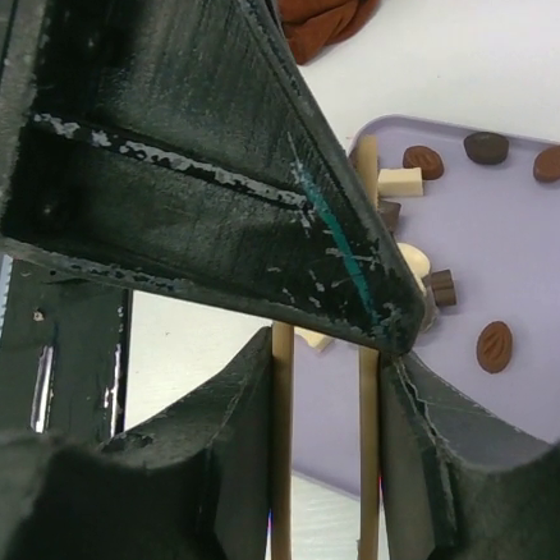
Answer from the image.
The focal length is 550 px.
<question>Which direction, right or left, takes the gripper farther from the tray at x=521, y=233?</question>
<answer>left</answer>
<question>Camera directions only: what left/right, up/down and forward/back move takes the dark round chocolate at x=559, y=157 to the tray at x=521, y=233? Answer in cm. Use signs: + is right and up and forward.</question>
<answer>-3.1, -5.9, -0.4</answer>
